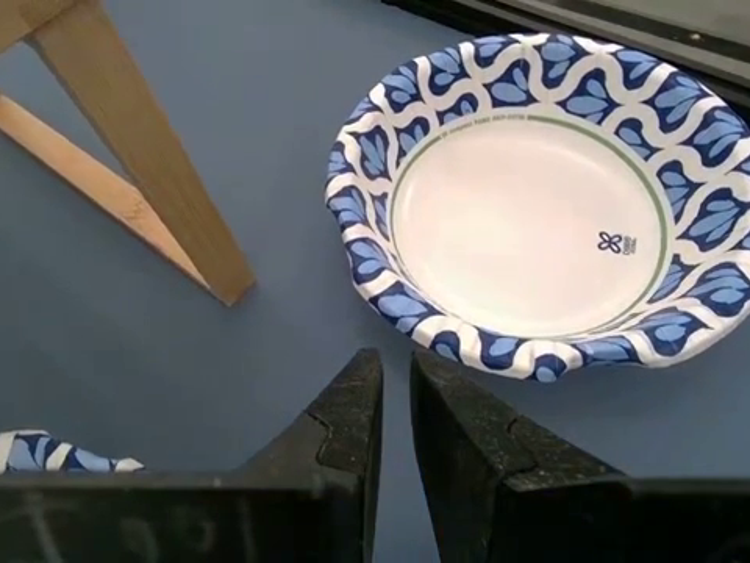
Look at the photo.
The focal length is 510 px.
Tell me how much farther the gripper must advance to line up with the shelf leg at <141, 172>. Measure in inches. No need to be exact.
3 inches more.
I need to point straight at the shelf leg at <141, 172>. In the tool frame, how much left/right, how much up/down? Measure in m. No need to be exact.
The gripper should go 0.08 metres to the left and 0.03 metres up.
